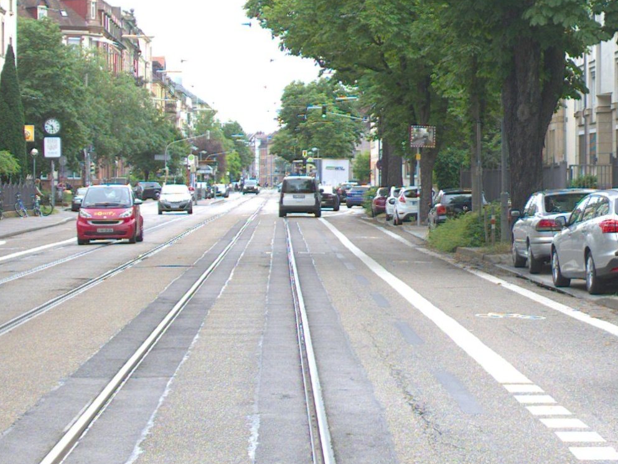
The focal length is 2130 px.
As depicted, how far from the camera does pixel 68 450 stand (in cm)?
1205

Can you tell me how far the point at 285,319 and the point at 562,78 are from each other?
22767 mm

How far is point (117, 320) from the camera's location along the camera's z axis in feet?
74.1

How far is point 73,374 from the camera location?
54.6ft

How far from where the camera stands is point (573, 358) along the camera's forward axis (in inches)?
720

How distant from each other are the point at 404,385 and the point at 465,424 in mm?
2458

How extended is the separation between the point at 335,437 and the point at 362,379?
11.6ft

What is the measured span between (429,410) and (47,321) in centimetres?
928

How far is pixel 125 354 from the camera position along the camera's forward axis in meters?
18.4

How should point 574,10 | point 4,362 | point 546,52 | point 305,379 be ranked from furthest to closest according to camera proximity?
point 546,52, point 574,10, point 4,362, point 305,379

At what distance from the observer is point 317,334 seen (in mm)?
20746

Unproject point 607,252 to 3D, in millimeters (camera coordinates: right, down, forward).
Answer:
(4208, 288, 29923)

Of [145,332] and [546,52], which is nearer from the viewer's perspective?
[145,332]

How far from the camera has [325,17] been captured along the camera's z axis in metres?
73.1

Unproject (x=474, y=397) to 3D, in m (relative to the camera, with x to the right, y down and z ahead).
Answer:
(1.16, 1.15, 14.91)

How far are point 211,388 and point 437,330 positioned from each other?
578cm

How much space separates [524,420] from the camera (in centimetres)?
1342

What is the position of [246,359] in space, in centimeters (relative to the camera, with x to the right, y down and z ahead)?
(-52, 106, 1789)

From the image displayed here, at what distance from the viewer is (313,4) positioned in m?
76.6

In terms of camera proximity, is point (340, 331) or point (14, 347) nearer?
point (14, 347)

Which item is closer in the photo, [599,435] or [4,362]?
[599,435]

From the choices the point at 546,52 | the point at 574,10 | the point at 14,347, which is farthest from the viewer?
the point at 546,52

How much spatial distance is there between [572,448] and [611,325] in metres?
10.9
